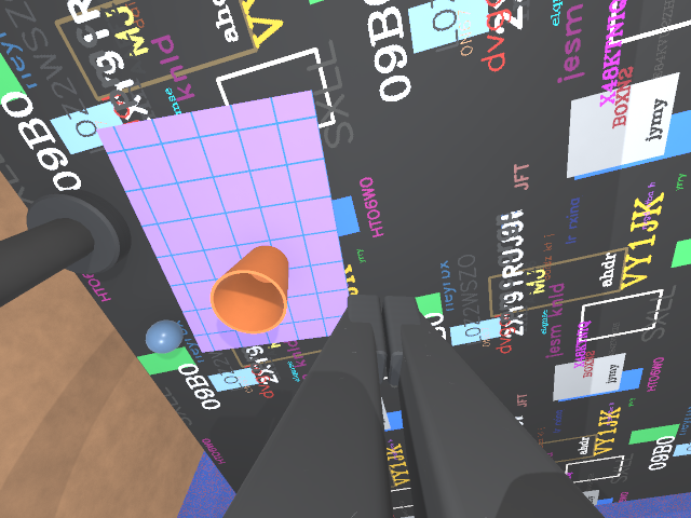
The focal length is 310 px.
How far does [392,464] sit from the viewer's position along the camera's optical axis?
0.528 m

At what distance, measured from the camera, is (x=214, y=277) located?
1.186 feet

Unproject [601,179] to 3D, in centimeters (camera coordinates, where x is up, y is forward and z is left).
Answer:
(8.2, 31.7, -26.4)

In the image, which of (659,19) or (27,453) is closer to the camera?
(659,19)

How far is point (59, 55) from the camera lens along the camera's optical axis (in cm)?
26.7

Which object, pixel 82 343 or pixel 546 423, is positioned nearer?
pixel 546 423

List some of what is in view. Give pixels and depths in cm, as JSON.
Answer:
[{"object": "cup", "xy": [253, 292], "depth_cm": 34.0}, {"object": "ball", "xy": [164, 337], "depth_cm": 36.0}]

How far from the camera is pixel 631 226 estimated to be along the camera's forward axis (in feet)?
1.115

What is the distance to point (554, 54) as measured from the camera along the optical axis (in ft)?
0.883

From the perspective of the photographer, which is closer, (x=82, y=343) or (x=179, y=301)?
(x=179, y=301)

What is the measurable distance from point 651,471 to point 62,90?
0.988 metres

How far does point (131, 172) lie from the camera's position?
12.12 inches

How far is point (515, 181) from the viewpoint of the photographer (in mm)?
318

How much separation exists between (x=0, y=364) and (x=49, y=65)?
51.2 cm

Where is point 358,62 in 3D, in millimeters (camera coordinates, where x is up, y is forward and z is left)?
(173, 271, -12)

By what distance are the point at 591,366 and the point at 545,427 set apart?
0.437 feet

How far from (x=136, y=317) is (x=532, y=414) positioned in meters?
0.584

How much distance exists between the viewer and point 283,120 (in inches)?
11.35
